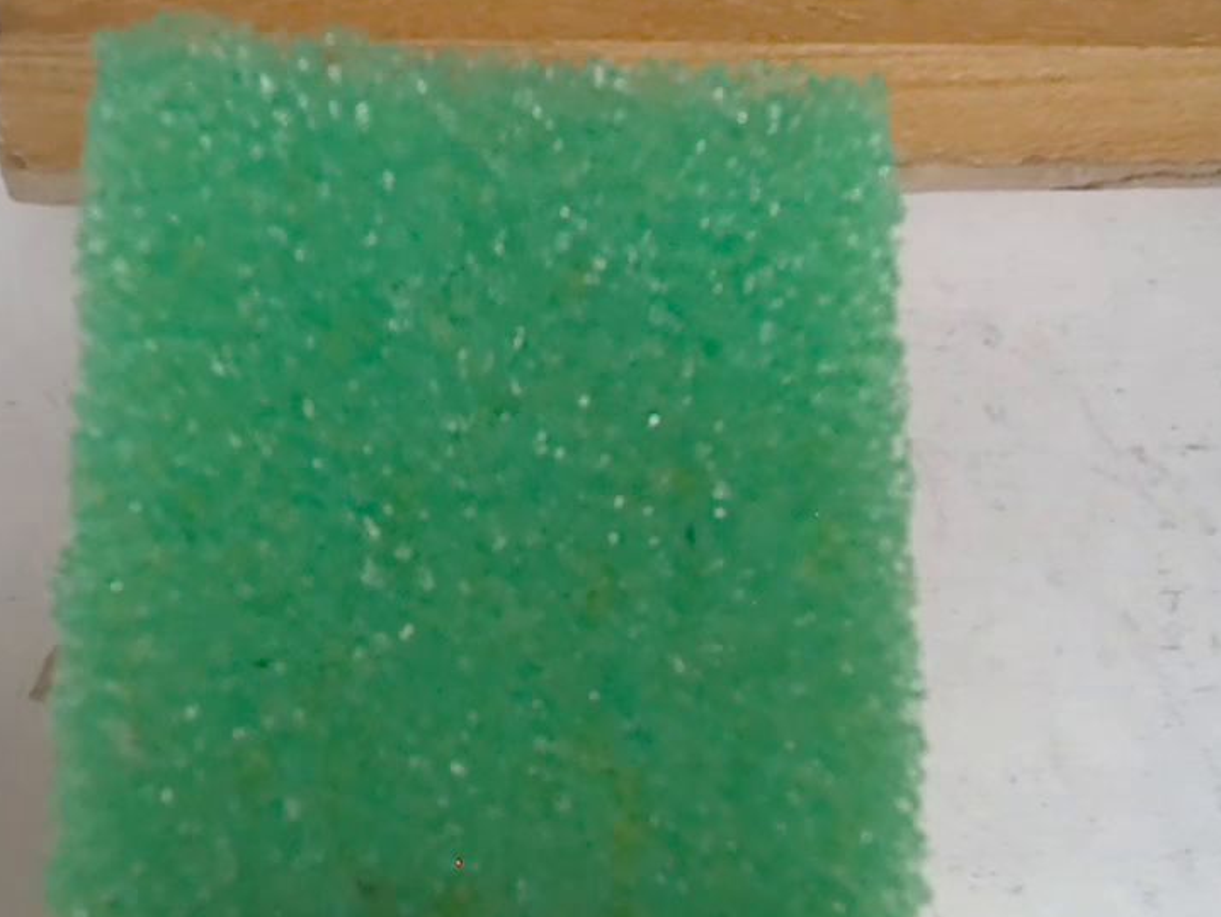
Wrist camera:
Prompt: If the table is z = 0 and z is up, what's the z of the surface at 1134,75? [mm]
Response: Relative to the table, the height of the surface at 1134,75 is 16 mm.

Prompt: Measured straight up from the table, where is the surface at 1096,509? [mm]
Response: Measured up from the table, the surface at 1096,509 is at 0 mm.

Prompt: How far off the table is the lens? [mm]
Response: The camera is 176 mm above the table.

